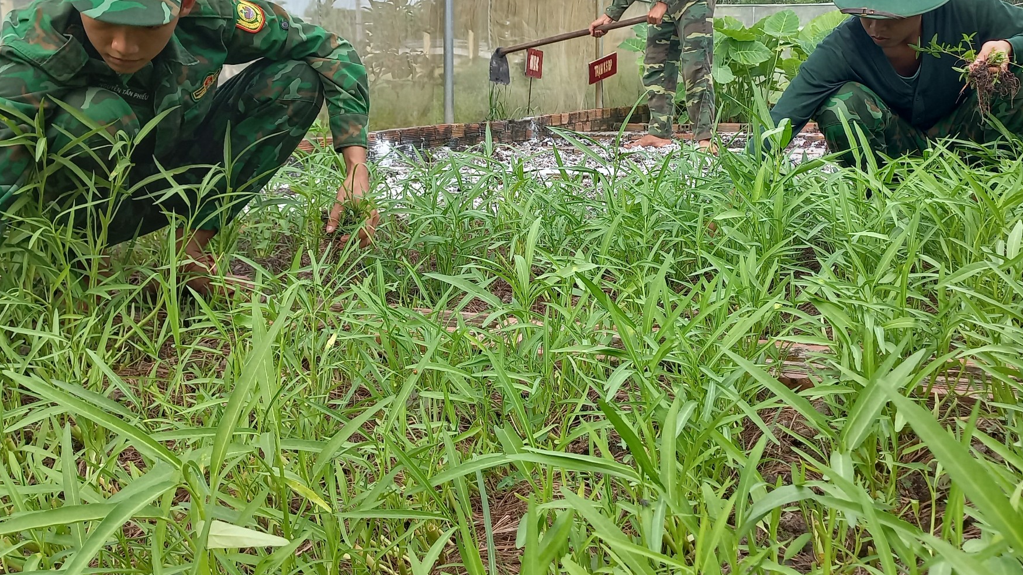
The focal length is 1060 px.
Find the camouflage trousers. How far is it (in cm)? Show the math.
Location: (192, 159)
Edge pixels: (48, 191), (323, 105)
Apparent size = √((323 - 48)² + (191 - 105)²) = 288 px
Physical size ≈ 62.4 cm
Distance = focal length · physical size / apparent size = 1060 · 62.4 / 288 = 229.7 cm
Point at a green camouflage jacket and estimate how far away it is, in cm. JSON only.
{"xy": [72, 68], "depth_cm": 200.4}
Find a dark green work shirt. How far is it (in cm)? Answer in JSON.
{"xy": [932, 70], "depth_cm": 290.7}
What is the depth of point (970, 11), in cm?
290.3
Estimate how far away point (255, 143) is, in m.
2.40
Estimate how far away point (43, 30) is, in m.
2.00
